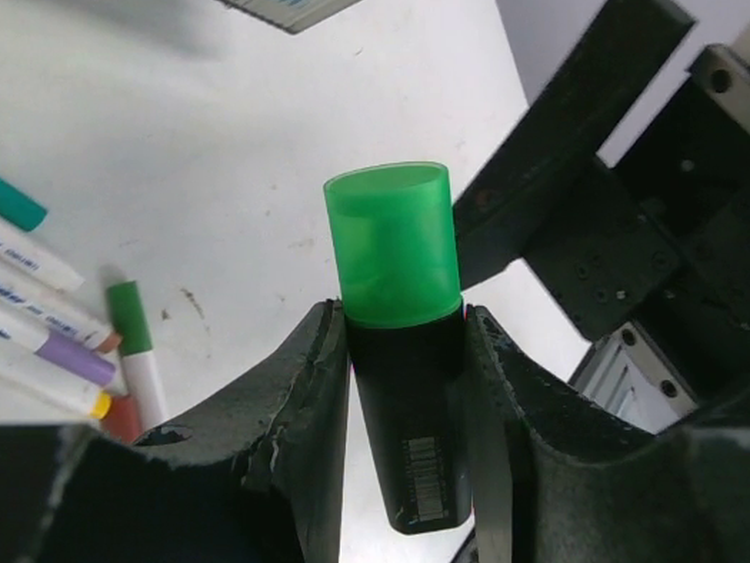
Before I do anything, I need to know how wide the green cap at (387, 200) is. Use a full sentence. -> The width of the green cap at (387, 200) is 25 mm.
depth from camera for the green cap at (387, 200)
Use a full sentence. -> Looking through the camera, the green cap at (387, 200) is about 123 mm away.
